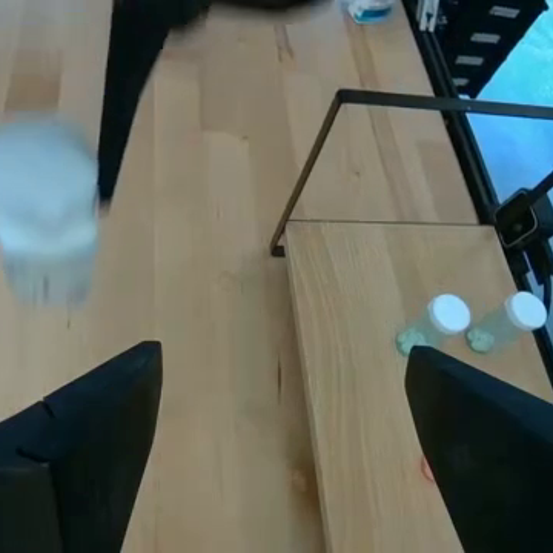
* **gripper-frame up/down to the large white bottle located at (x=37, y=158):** Up by 3.7cm.
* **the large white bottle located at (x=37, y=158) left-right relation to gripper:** Left.
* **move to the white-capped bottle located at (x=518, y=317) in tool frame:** Right by 17.6cm, down by 8.1cm and forward by 20.9cm.
